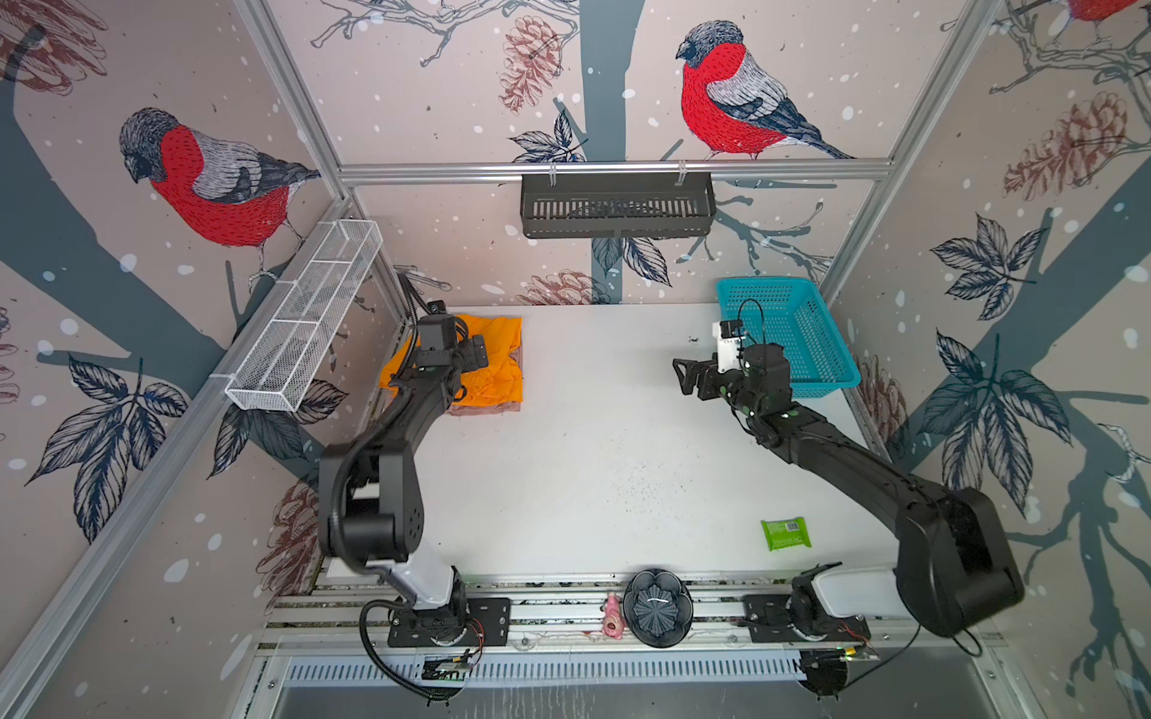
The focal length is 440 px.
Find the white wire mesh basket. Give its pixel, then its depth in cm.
(281, 368), 71.4 cm
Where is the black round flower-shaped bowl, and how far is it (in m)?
(659, 609), 0.748 m
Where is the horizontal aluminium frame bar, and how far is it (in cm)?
(527, 169), 95.4 cm
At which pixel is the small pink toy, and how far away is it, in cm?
(614, 621), 71.4 cm
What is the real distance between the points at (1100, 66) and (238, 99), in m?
1.233
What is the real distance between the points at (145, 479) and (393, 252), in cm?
70.5
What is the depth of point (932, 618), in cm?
43.5
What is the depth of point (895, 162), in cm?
92.1
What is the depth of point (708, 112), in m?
0.885
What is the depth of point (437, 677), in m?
0.722
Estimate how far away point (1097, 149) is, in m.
0.559
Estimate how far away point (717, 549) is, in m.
0.830
